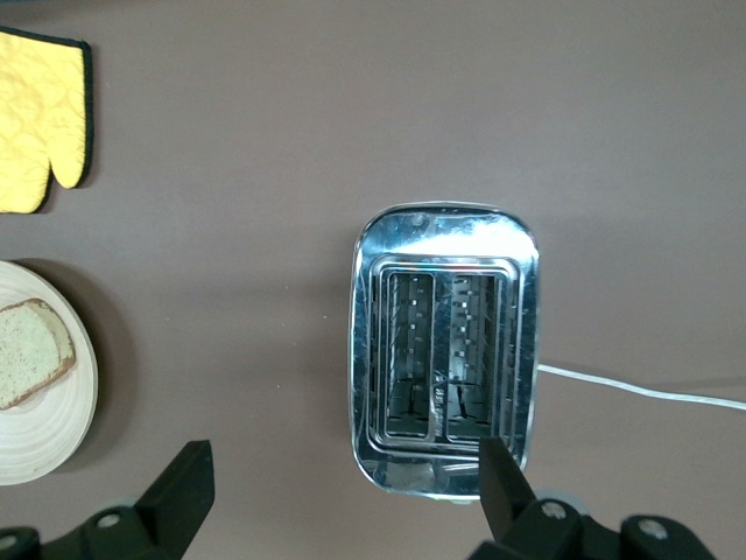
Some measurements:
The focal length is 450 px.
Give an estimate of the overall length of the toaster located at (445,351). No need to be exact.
245 mm
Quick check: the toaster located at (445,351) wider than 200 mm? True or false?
false
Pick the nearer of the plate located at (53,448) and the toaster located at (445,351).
the toaster
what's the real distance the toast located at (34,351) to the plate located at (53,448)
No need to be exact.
132 mm
